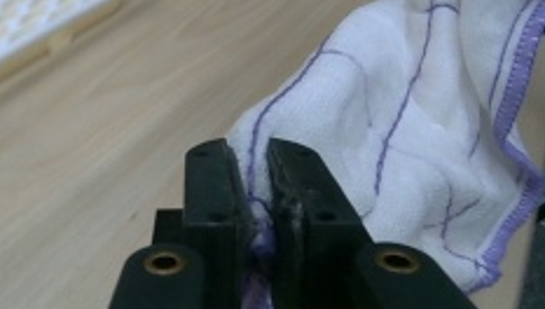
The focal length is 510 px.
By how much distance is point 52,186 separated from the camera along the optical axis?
0.801ft

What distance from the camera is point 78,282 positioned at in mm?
219

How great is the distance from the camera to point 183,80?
1.057 ft

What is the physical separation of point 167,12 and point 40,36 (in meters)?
0.10

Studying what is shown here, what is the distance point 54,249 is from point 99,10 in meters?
0.17

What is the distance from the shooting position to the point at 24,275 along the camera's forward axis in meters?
0.21

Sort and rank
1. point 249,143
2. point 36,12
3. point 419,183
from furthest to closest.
point 36,12
point 419,183
point 249,143

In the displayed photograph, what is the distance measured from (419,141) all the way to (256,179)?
0.08 metres

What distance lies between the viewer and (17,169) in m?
0.24

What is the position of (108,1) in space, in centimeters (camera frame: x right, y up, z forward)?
(-11.1, 10.4, 33.0)

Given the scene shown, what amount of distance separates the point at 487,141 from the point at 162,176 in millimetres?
160

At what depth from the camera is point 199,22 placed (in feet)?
1.20

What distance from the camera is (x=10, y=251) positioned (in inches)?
8.52

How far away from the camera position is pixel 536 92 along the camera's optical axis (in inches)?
17.13

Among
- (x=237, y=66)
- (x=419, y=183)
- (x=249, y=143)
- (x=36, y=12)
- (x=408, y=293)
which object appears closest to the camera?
(x=408, y=293)

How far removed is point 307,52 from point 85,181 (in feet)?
0.65

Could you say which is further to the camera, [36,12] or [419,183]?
[36,12]

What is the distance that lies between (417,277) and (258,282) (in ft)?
0.12

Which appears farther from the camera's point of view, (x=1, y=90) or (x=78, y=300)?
(x=1, y=90)

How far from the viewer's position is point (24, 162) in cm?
24.7

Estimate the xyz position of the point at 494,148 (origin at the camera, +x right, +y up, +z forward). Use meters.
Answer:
(0.074, 0.002, 0.180)

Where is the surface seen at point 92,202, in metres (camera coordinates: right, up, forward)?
(-0.090, -0.024, 0.246)
